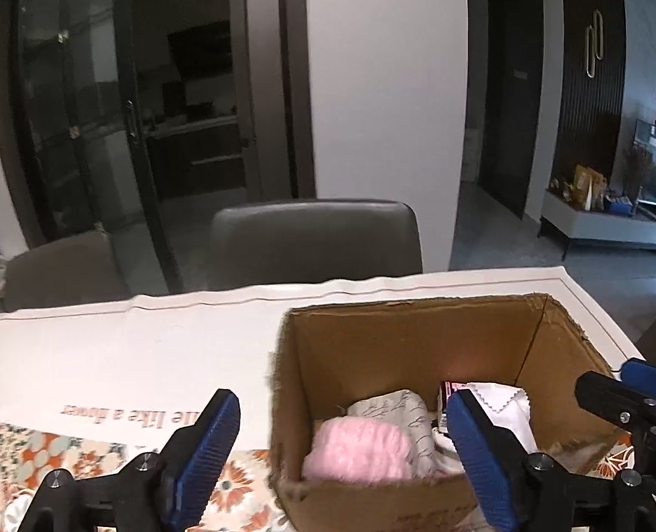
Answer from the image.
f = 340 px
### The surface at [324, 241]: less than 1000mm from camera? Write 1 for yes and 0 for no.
1

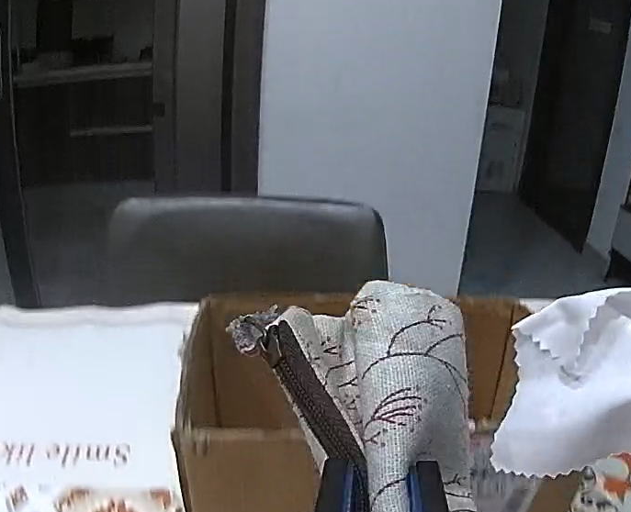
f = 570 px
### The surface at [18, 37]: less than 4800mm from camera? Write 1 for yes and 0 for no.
1

